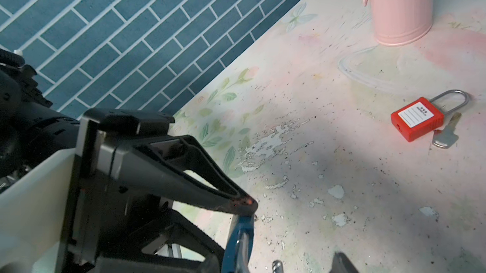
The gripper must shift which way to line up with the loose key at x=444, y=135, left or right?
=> right
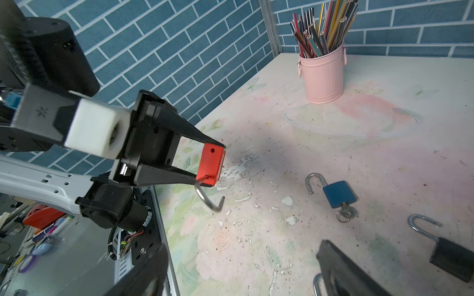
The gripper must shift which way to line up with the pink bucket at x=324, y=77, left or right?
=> right
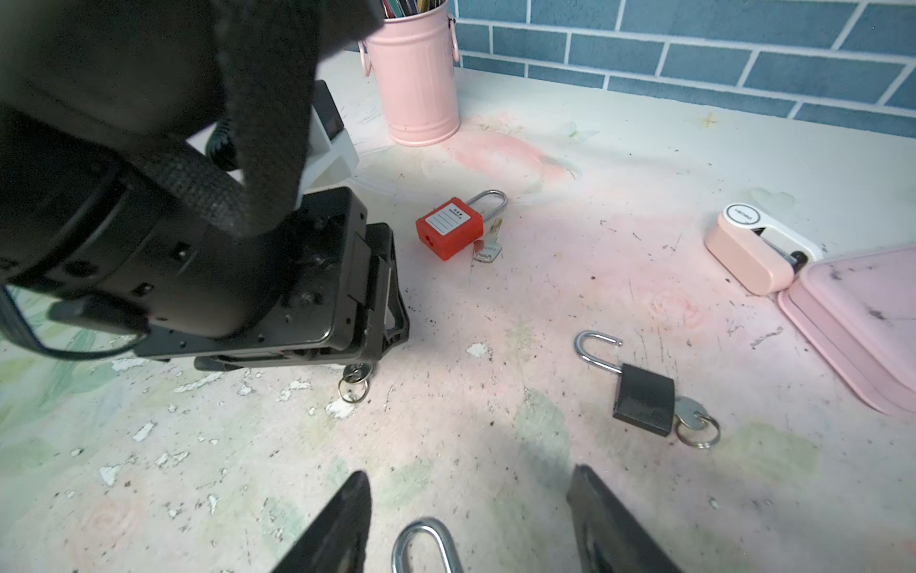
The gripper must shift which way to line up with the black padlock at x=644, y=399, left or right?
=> right
